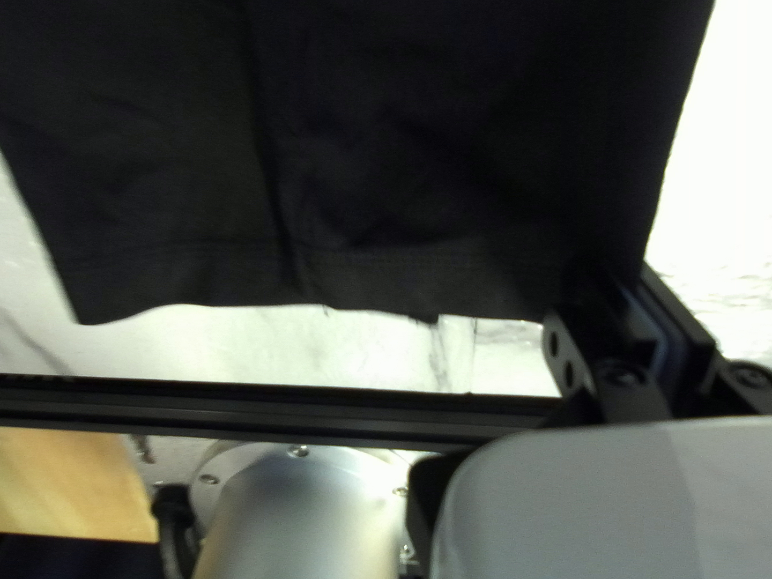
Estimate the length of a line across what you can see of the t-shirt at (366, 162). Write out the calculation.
True size ≈ 19.2 cm
Opposite edges: (7, 162), (666, 162)
Apparent size = 666 − 7 = 659 px
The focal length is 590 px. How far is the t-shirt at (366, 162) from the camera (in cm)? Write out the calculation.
Distance from the camera = focal length × true size / apparent size = 590 × 19.2 / 659 = 17.2 cm
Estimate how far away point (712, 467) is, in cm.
7.7
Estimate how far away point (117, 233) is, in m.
0.196
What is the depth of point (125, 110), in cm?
17.3
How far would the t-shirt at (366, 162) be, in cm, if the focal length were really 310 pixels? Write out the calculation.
Distance from the camera = focal length × true size / apparent size = 310 × 19.2 / 659 = 9.0 cm
